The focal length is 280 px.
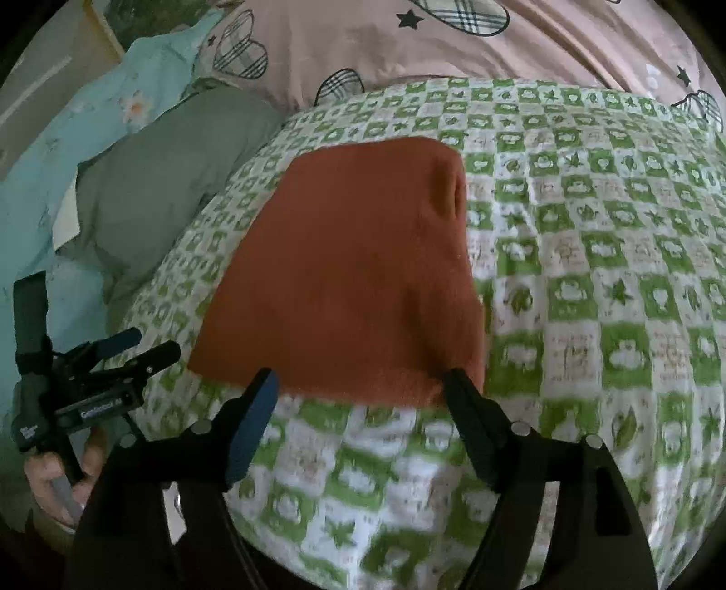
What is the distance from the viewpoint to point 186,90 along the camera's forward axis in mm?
483

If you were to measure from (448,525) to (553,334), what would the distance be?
138 millimetres

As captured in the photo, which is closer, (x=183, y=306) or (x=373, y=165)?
(x=373, y=165)

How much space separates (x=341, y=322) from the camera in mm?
183

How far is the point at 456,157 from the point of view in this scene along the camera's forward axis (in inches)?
9.50

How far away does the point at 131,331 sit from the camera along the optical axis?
0.223 metres

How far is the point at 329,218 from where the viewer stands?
9.65 inches

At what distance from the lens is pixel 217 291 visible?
24.2 cm

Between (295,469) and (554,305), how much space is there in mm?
215

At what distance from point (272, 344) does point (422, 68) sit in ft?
1.756

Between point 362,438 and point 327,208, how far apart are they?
20.1 centimetres

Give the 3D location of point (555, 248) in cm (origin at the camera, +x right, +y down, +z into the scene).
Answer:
(16.4, -4.2, 19.0)

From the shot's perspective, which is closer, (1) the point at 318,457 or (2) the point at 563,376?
(2) the point at 563,376

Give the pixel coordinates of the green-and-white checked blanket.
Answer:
[612, 291]

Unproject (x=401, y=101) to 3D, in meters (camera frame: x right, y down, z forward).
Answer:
(0.076, -0.356, 0.409)

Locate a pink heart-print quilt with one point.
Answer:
[454,50]

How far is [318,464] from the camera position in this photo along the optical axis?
16.3 cm

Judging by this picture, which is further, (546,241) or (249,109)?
(249,109)

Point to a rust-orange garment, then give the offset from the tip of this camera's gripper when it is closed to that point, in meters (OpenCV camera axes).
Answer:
(345, 263), offset (-0.012, -0.063, 0.077)

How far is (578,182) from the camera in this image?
8.39 inches
